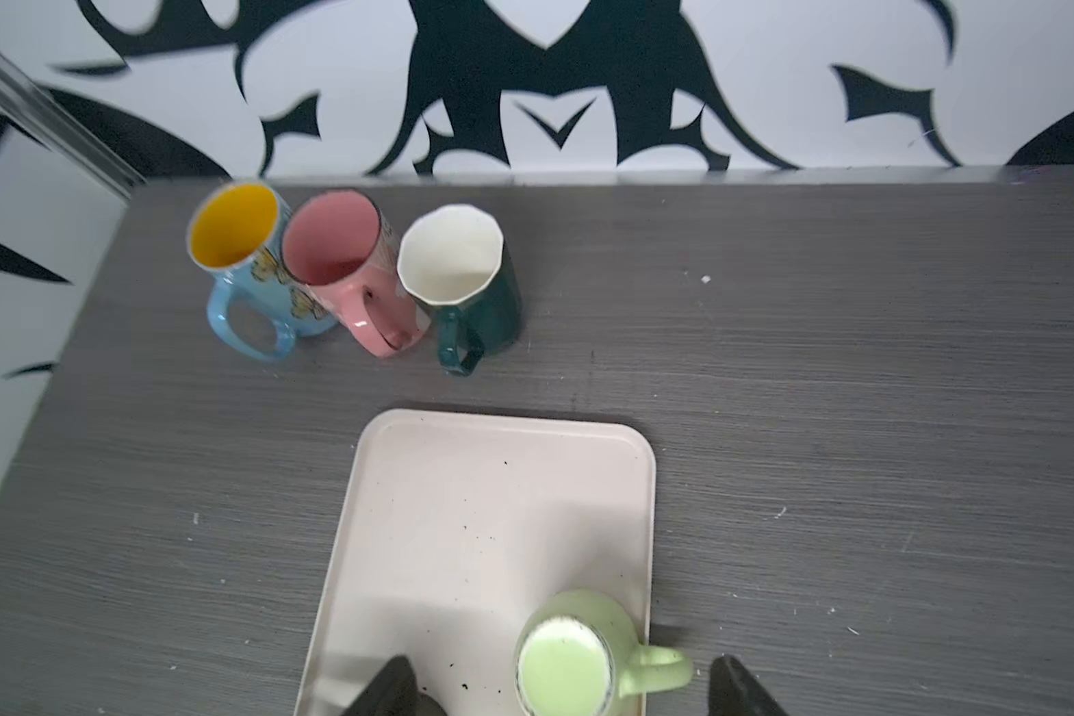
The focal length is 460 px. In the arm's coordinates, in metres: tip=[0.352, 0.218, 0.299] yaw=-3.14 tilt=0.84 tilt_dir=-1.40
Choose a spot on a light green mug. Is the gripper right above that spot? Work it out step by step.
Light green mug: pixel (584, 662)
Where the gripper would land: (619, 625)
Error right in the picture ≈ -0.019 m
Error up in the picture ≈ -0.017 m
Picture right, in the arm's axes = (cos(yaw), sin(yaw)) = (cos(-3.14), sin(-3.14)) = (-1.000, -0.002)
Picture up, in the arm's axes = (-sin(yaw), cos(yaw)) = (0.002, -1.000)
Move = error right × picture right + error up × picture up = -0.019 × (-1.000, -0.002) + (-0.017) × (0.002, -1.000) = (0.019, 0.017) m
New position = tip + move = (0.352, 0.218) + (0.019, 0.017) = (0.371, 0.235) m
Distance to move = √(0.019² + 0.017²) = 0.025 m
Lined up (within 0.02 m)? 0.025 ≥ 0.02, so no
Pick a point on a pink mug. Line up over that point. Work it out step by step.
Pink mug: pixel (337, 246)
Where the gripper would land: (619, 625)
Error right in the picture ≈ -0.227 m
Error up in the picture ≈ 0.283 m
Picture right, in the arm's axes = (cos(yaw), sin(yaw)) = (cos(-3.14), sin(-3.14)) = (-1.000, -0.002)
Picture up, in the arm's axes = (-sin(yaw), cos(yaw)) = (0.002, -1.000)
Move = error right × picture right + error up × picture up = -0.227 × (-1.000, -0.002) + 0.283 × (0.002, -1.000) = (0.228, -0.283) m
New position = tip + move = (0.352, 0.218) + (0.228, -0.283) = (0.580, -0.065) m
Distance to move = √(0.228² + (-0.283)²) = 0.363 m
Lined up before the move (within 0.02 m)? 0.363 ≥ 0.02, so no
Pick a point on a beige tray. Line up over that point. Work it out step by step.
Beige tray: pixel (497, 511)
Where the gripper would land: (619, 625)
Error right in the picture ≈ -0.106 m
Error up in the picture ≈ 0.081 m
Picture right, in the arm's axes = (cos(yaw), sin(yaw)) = (cos(-3.14), sin(-3.14)) = (-1.000, -0.002)
Picture up, in the arm's axes = (-sin(yaw), cos(yaw)) = (0.002, -1.000)
Move = error right × picture right + error up × picture up = -0.106 × (-1.000, -0.002) + 0.081 × (0.002, -1.000) = (0.106, -0.081) m
New position = tip + move = (0.352, 0.218) + (0.106, -0.081) = (0.458, 0.137) m
Distance to move = √(0.106² + (-0.081)²) = 0.133 m
Lined up before the move (within 0.02 m)? 0.133 ≥ 0.02, so no
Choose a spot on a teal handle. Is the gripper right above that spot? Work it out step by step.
Teal handle: pixel (461, 349)
Where the gripper would land: (619, 625)
Error right in the picture ≈ -0.111 m
Error up in the picture ≈ 0.182 m
Picture right, in the arm's axes = (cos(yaw), sin(yaw)) = (cos(-3.14), sin(-3.14)) = (-1.000, -0.002)
Picture up, in the arm's axes = (-sin(yaw), cos(yaw)) = (0.002, -1.000)
Move = error right × picture right + error up × picture up = -0.111 × (-1.000, -0.002) + 0.182 × (0.002, -1.000) = (0.111, -0.182) m
New position = tip + move = (0.352, 0.218) + (0.111, -0.182) = (0.463, 0.036) m
Distance to move = √(0.111² + (-0.182)²) = 0.213 m
Lined up (within 0.02 m)? 0.213 ≥ 0.02, so no
